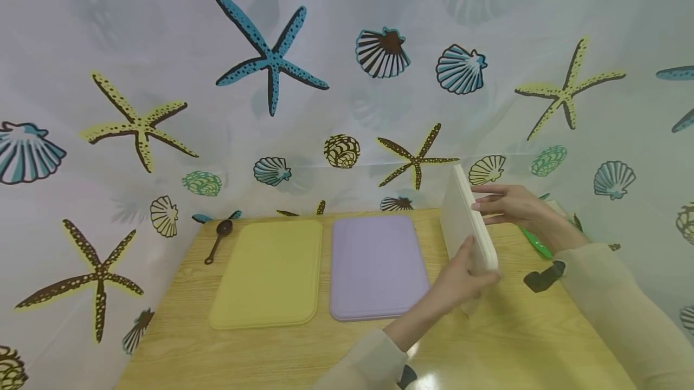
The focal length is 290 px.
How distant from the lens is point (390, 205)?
2.647ft

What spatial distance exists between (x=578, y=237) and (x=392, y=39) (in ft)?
1.463

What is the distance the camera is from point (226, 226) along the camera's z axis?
0.776 meters

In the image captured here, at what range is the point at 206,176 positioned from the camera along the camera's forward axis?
26.85 inches

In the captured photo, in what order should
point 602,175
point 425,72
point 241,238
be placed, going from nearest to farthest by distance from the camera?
1. point 425,72
2. point 602,175
3. point 241,238

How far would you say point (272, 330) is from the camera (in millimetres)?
565

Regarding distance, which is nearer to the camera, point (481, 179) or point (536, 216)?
point (536, 216)

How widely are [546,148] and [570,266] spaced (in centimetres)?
40.8

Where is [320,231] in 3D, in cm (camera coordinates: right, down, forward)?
(-12.2, 11.2, 76.6)

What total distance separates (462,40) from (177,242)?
776 millimetres

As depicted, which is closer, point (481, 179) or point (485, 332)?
point (485, 332)

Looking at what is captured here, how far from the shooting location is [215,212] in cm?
78.4

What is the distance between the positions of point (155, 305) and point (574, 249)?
0.774 m

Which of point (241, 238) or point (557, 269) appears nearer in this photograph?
point (557, 269)

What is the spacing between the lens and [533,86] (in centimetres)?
57.1

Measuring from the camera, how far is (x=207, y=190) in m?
0.721

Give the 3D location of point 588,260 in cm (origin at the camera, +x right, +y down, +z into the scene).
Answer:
(28.6, 9.6, 37.2)

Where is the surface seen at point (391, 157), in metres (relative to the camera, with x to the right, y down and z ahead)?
(0.059, -0.093, 0.672)

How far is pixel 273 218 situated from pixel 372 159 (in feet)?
1.128

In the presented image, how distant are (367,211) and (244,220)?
1.118 ft

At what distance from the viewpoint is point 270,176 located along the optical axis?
2.277ft

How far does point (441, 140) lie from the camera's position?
655 millimetres

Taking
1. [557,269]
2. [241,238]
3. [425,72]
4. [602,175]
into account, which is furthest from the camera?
[241,238]
